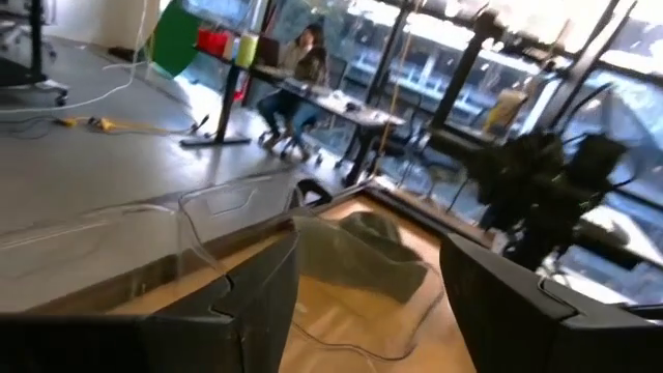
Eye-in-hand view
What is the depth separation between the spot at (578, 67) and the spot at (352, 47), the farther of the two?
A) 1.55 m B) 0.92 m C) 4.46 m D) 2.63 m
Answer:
D
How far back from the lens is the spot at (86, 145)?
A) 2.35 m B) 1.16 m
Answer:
A
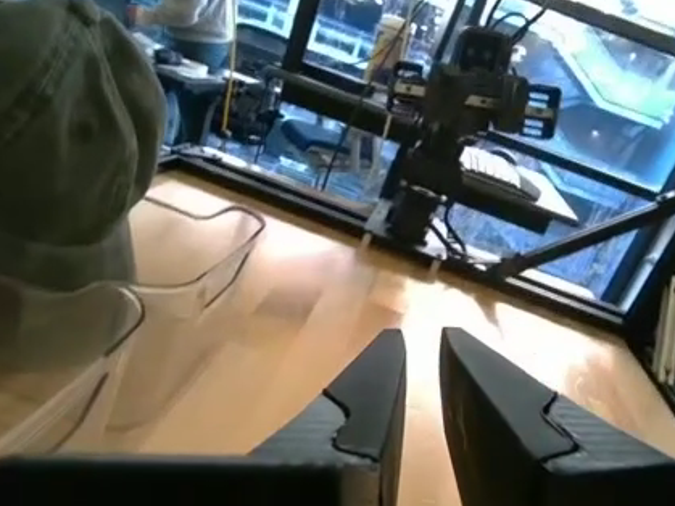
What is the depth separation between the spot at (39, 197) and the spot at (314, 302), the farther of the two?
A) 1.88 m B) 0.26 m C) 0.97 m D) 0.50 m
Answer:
B
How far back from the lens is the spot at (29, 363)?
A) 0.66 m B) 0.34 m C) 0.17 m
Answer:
B
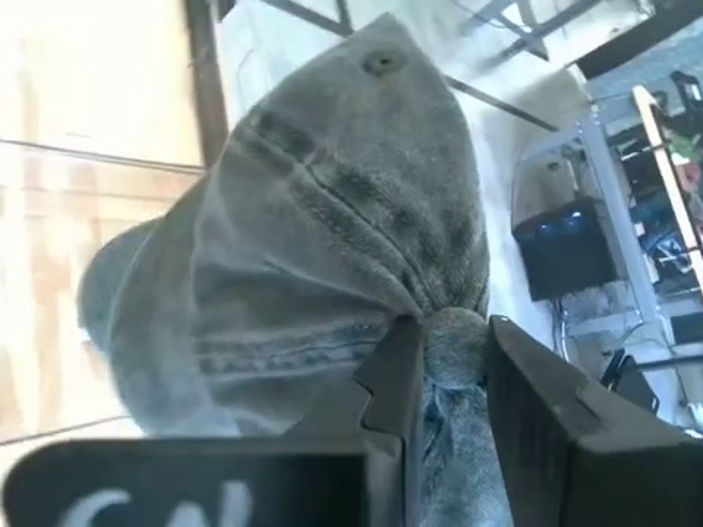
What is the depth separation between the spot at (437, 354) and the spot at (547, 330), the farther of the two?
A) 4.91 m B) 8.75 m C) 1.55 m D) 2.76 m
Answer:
D
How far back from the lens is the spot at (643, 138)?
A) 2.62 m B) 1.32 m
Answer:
A
